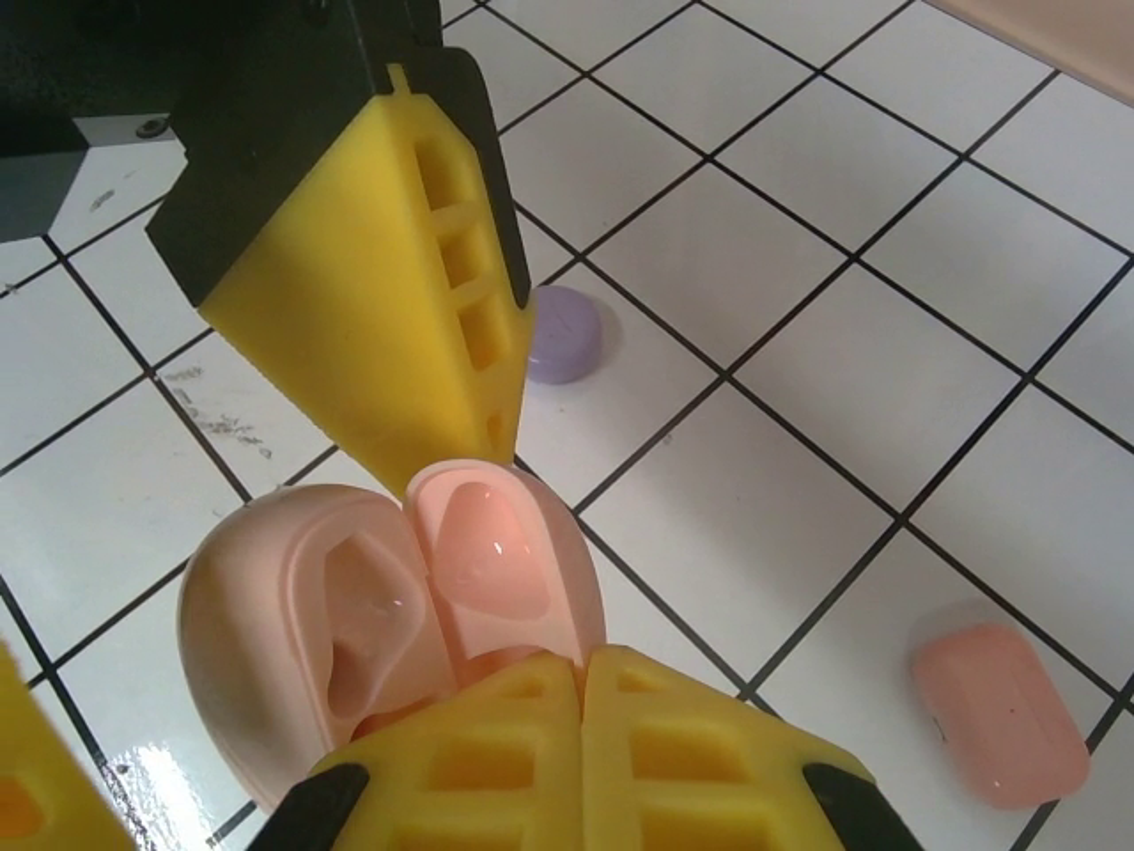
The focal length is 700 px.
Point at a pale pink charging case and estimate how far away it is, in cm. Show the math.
Location: (341, 610)
Edge pixels: (190, 688), (569, 513)
Size in the image = √((569 - 190)² + (688 - 513)²) = 417 px
Actual size ≈ 5.1 cm
Distance = focal length · actual size / size in the image = 700 · 5.1 / 417 = 8.6 cm
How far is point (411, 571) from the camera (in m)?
0.086
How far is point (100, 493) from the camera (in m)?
0.317
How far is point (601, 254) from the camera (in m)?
0.366
